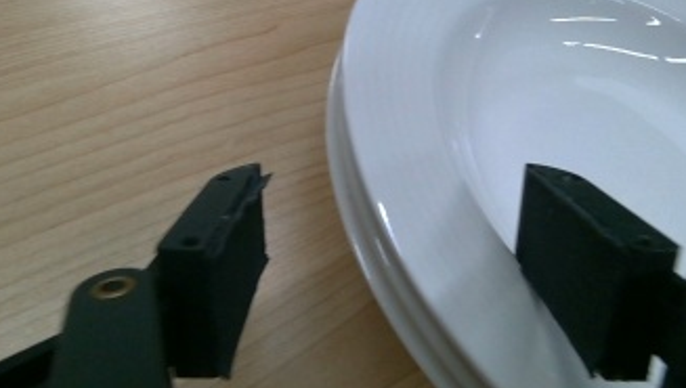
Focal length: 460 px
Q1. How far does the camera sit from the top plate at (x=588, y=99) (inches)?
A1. Approximately 7 inches.

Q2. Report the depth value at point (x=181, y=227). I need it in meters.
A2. Approximately 0.07 meters.

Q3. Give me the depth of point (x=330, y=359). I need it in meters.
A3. About 0.13 meters.

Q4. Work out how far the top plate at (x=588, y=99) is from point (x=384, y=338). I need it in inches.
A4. I'd say 5 inches.

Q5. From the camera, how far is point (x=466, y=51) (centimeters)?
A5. That's 15 centimeters.

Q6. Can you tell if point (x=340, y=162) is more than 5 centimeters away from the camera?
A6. yes

